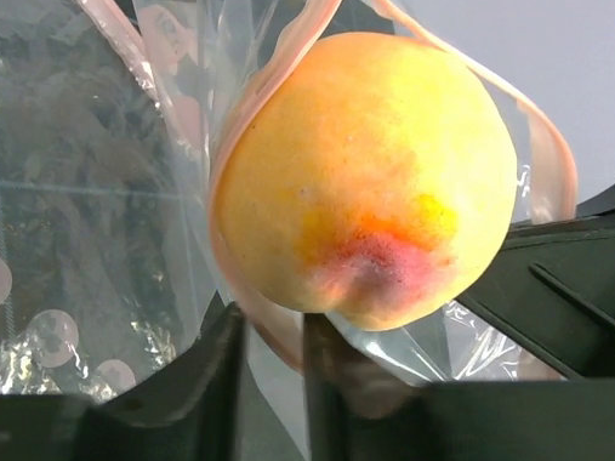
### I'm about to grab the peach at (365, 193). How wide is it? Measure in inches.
2.7 inches.

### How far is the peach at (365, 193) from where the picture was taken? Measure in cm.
10.6 centimeters.

